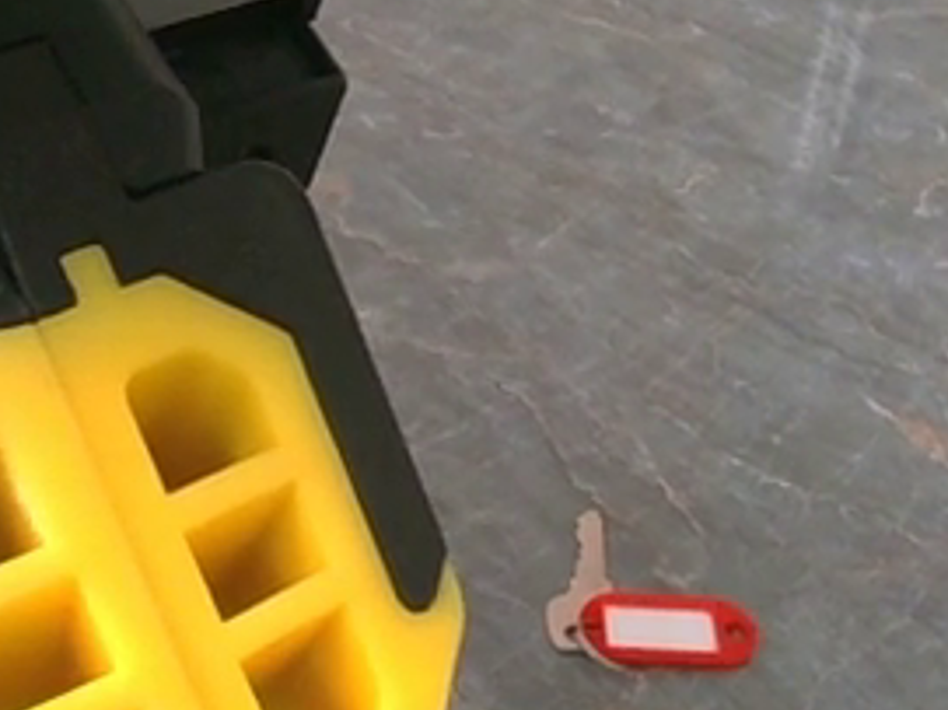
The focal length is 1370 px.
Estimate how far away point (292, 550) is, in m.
0.116
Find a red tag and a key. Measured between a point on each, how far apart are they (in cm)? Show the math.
Red tag: at (634, 627), depth ~ 37.4 cm
Key: at (564, 617), depth ~ 38.4 cm
Gap in the image plane ~ 1.8 cm
Depth gap = 38.4 - 37.4 = 1.0 cm
Straight-line distance = sqrt(gap in the image plane**2 + depth gap**2) = sqrt(1.8**2 + 1.0**2) = 2.1 cm
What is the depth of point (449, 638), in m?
0.116
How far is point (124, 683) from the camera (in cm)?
10.4
